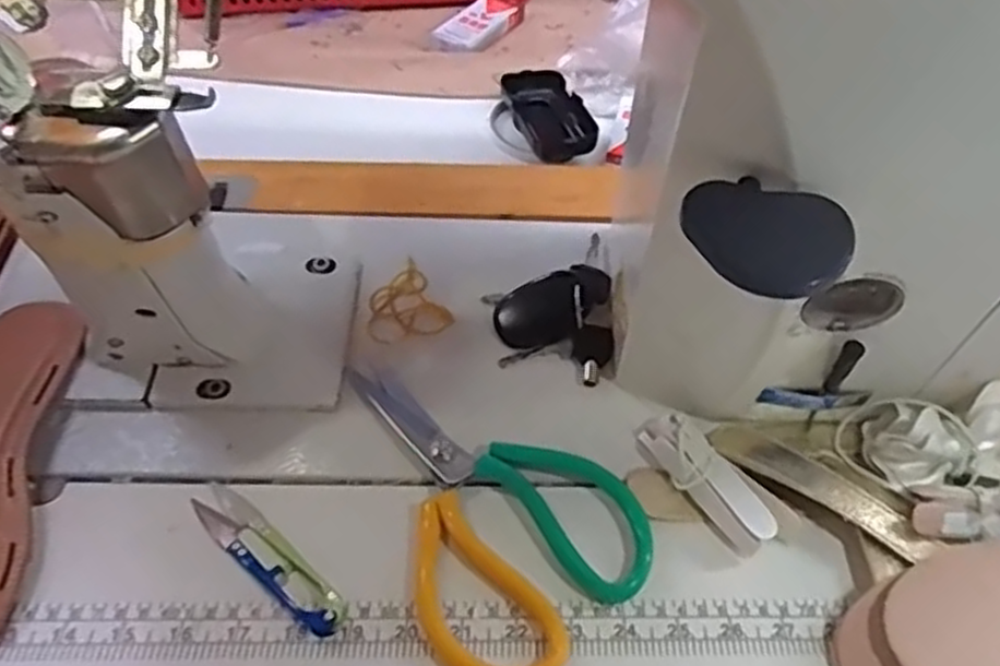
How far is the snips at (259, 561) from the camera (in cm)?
40.3
